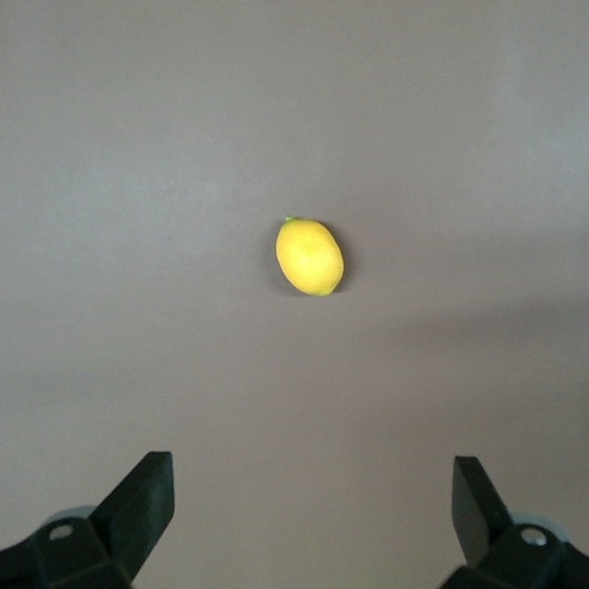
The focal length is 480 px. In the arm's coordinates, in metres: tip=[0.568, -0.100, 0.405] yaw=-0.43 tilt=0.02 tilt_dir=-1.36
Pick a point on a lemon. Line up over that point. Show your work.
Lemon: pixel (308, 250)
Where the gripper would land: (331, 317)
Error right in the image: about -0.021 m
Error up in the image: about 0.079 m
Image right, in the arm's axes = (cos(yaw), sin(yaw)) = (cos(-0.43), sin(-0.43)) = (0.909, -0.417)
Image up, in the arm's axes = (-sin(yaw), cos(yaw)) = (0.417, 0.909)
Move = error right * image right + error up * image up = -0.021 * (0.909, -0.417) + 0.079 * (0.417, 0.909) = (0.014, 0.081) m
Target = tip + move = (0.568, -0.100) + (0.014, 0.081) = (0.582, -0.019) m
Length of the move = sqrt(0.014^2 + 0.081^2) = 0.082 m
Lined up before moving (within 0.02 m)? 0.082 >= 0.02, so no
